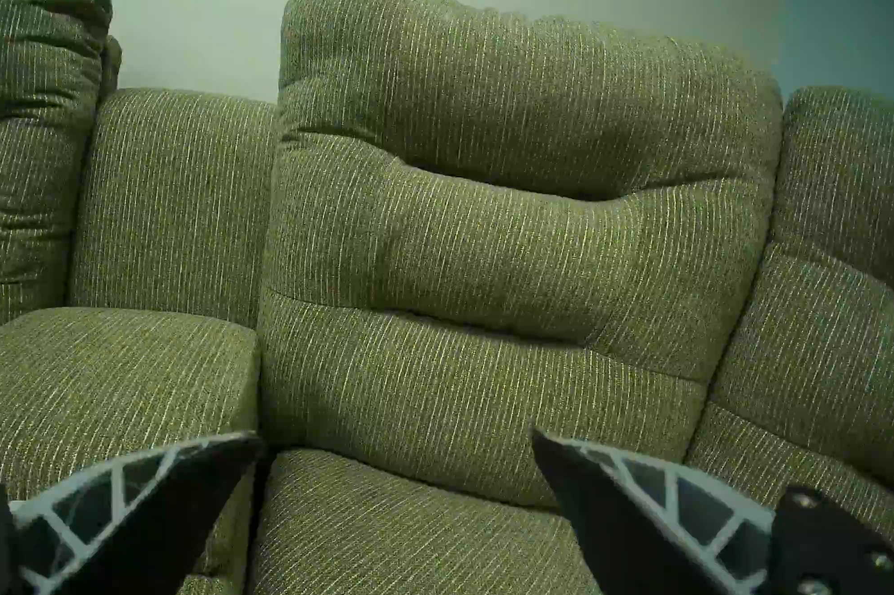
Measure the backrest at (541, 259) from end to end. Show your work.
Real size ≈ 62.3 cm
Edges: (271, 206), (743, 300)
Apparent size = sqrt((743 - 271)^2 + (300 - 206)^2) = 481 px
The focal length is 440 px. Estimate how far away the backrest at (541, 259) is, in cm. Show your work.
Distance from the camera = focal length * real size / apparent size = 440 * 62.3 / 481 = 57.0 cm
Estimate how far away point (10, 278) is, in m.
0.51
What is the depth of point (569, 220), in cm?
52.7
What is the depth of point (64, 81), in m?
0.53
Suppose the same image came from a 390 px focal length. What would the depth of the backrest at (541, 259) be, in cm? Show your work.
Distance from the camera = focal length * real size / apparent size = 390 * 62.3 / 481 = 50.5 cm
